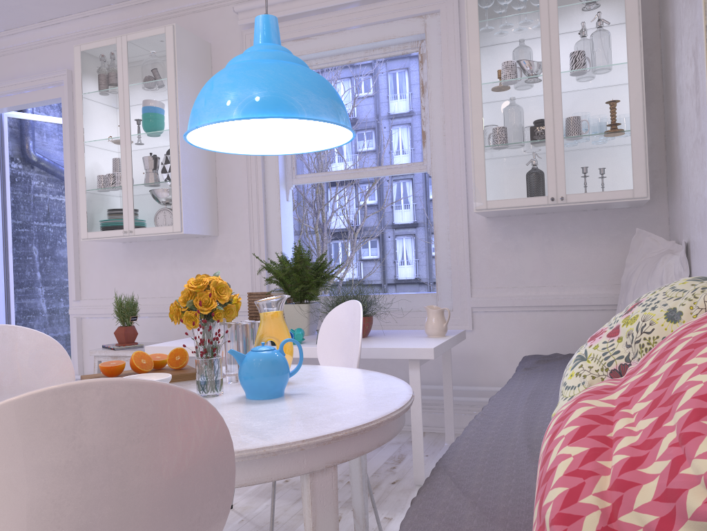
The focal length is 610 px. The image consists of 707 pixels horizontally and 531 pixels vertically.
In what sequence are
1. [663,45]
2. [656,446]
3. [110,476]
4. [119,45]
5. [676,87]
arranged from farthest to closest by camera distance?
1. [119,45]
2. [663,45]
3. [676,87]
4. [656,446]
5. [110,476]

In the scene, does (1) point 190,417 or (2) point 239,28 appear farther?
(2) point 239,28

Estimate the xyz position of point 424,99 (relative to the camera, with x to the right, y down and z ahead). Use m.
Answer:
(0.44, -1.03, 3.78)

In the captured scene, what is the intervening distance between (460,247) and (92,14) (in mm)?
3181

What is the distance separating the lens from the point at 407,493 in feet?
8.60

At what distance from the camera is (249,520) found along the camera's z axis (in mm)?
2398

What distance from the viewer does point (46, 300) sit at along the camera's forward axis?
5385 millimetres

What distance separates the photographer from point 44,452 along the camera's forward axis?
2.34 feet

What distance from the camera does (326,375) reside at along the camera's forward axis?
1.97 meters

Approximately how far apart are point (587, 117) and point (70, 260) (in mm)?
3709

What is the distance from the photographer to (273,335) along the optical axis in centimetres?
182

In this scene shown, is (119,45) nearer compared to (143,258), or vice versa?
(119,45)

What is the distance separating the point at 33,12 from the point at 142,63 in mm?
1255

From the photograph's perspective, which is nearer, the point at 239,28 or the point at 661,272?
the point at 661,272

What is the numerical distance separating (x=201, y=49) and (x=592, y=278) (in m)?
2.85

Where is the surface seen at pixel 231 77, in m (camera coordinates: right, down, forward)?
(-0.37, -0.57, 1.84)

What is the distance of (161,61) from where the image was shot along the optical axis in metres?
3.84

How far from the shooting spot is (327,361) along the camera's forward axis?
101 inches

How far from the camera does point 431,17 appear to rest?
12.0ft

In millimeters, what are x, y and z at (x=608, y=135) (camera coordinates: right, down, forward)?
(1219, -619, 2925)

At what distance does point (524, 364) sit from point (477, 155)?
107cm

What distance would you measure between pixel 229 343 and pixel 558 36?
7.34ft

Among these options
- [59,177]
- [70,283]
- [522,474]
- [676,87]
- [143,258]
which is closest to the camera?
[522,474]
